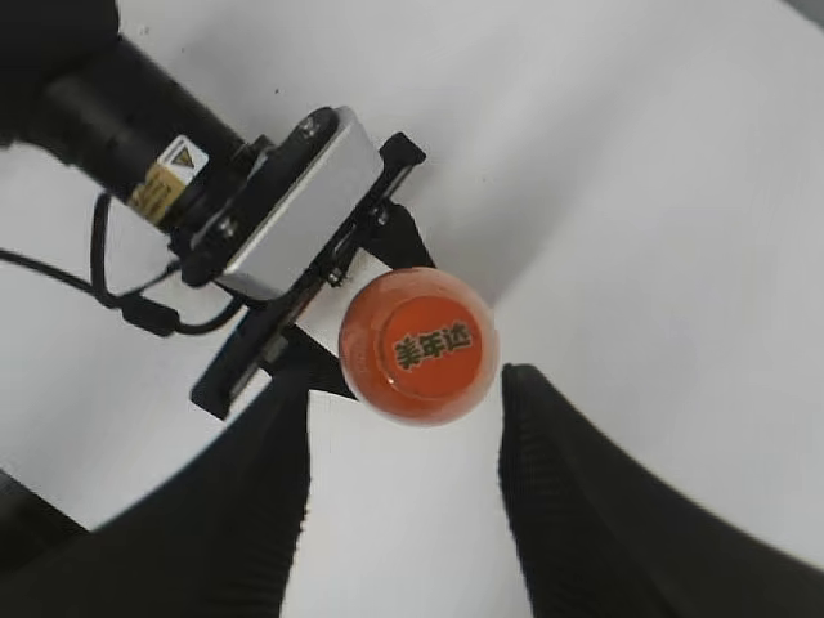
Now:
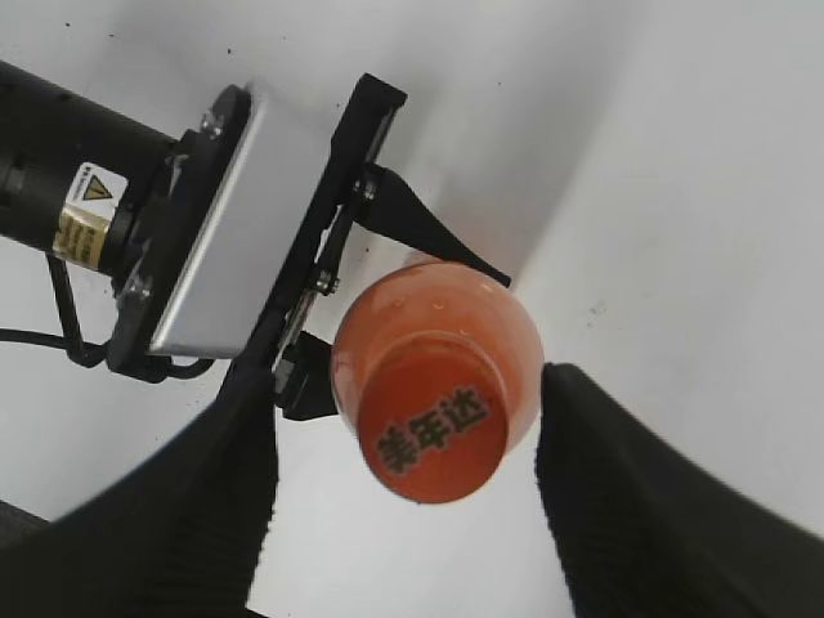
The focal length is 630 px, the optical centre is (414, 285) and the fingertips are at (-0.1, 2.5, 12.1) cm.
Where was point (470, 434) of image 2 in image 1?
[457, 353]
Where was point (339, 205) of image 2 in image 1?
[354, 224]
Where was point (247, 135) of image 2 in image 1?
[333, 142]
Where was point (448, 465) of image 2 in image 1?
[440, 371]
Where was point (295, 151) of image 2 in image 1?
[359, 160]
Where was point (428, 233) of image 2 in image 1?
[420, 260]
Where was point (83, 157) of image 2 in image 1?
[180, 131]
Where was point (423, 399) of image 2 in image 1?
[431, 324]
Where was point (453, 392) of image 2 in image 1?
[452, 323]
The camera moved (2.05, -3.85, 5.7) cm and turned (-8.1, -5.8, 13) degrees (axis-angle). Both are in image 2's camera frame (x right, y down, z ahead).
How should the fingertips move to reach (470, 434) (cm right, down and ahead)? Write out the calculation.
Match in image 1: (457, 353)
Lens distortion: small
Without the rotation = (457, 353) rotated by (8.1, 5.8, -13) degrees = (525, 246)
Parallax in y = 246 - 434 = -188 px
Pixels from centre = 246 - 285 = -39 px
Depth = (focal length × move down - pixels from centre × move ahead) / parallax = (630 × (-3.85) - (-39) × 5.7) / (-188) = (-2425.5 - (-222.3)) / (-188) = -2203.2 / (-188) = 11.7 cm
Right of the camera = (x - centre x) × depth / focal length = (470 - 414) × 11.7 / 630 = 1.0 cm
Down from the camera = (y - centre y) × depth / focal length = (434 - 285) × 11.7 / 630 = 2.8 cm
From the fingertips = (right, down, depth) - fingertips = (1.0, 2.8, 11.7) - (-0.1, 2.5, 12.1) = (1.1, 0.3, -0.4) cm
Between the fingers? yes
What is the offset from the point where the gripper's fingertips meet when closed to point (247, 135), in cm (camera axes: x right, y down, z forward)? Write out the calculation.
Match in image 1: (333, 142)
Lens distortion: small
Without the rotation = (333, 142) rotated by (8.1, 5.8, -13) degrees = (354, 63)
Parallax in x = 354 - 247 = 107 px
Pixels from centre = 354 - 414 = -60 px
Depth = (focal length × move right - pixels from centre × move ahead) / parallax = (630 × 2.05 - (-60) × 5.7) / 107 = (1291.5 - (-342)) / 107 = 1633.5 / 107 = 15.3 cm
Right of the camera = (x - centre x) × depth / focal length = (247 - 414) × 15.3 / 630 = -4.1 cm
Down from the camera = (y - centre y) × depth / focal length = (135 - 285) × 15.3 / 630 = -3.6 cm
From the fingertips = (right, down, depth) - fingertips = (-4.1, -3.6, 15.3) - (-0.1, 2.5, 12.1) = (-4.0, -6.1, 3.2) cm
Between the fingers? no
